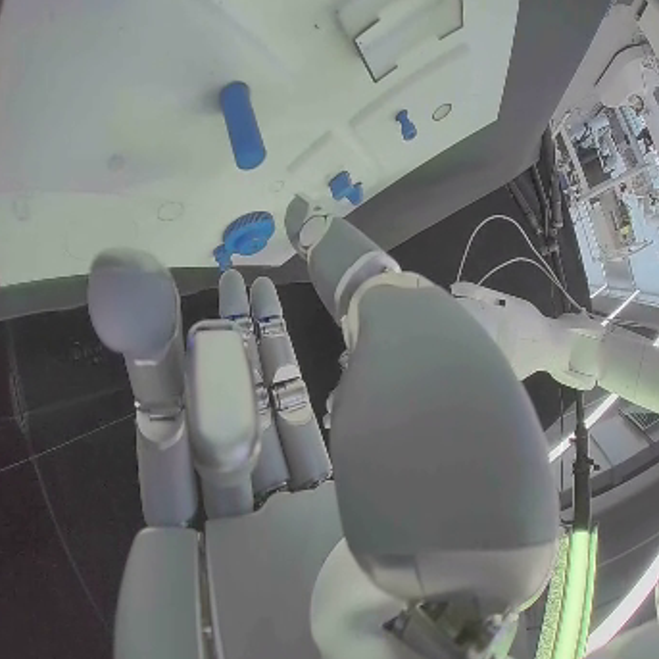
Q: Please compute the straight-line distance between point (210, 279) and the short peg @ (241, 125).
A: 27.5 cm
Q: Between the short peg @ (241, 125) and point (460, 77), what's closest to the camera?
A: the short peg @ (241, 125)
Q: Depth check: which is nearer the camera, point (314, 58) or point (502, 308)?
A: point (314, 58)
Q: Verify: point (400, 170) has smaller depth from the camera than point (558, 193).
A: yes
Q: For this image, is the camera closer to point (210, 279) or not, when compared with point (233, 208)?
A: no
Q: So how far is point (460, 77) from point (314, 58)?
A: 14.2 cm
